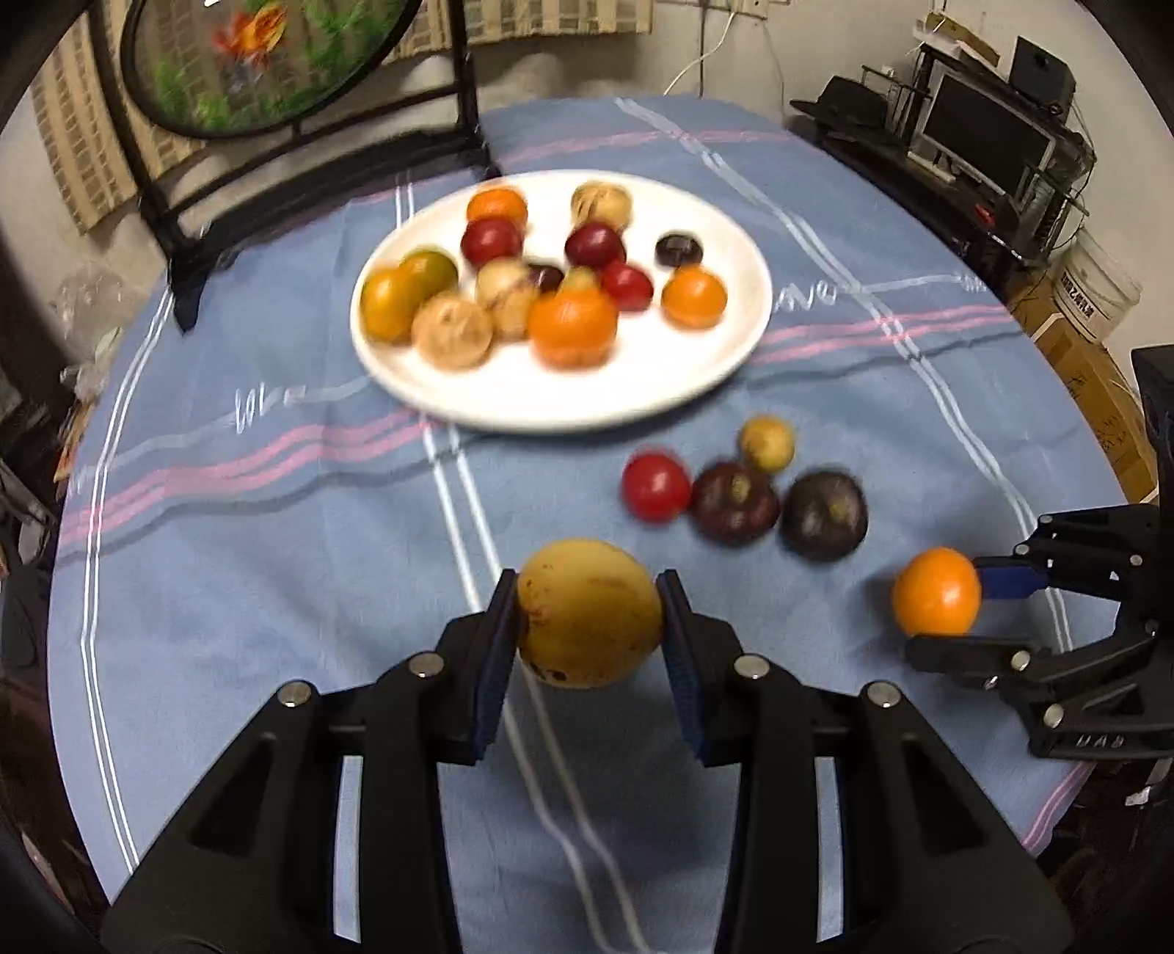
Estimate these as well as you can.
1. I'd like to know the width of the red tomato near (658, 488). (in inches) Just the number.
1.1
2. closest to cam between the yellow-green round fruit near (588, 604) and the white plate near (658, 365)?
yellow-green round fruit
3. Looking at this photo, is the red tomato near (658, 488) or the orange near (935, 591) farther from where the picture was taken?
red tomato
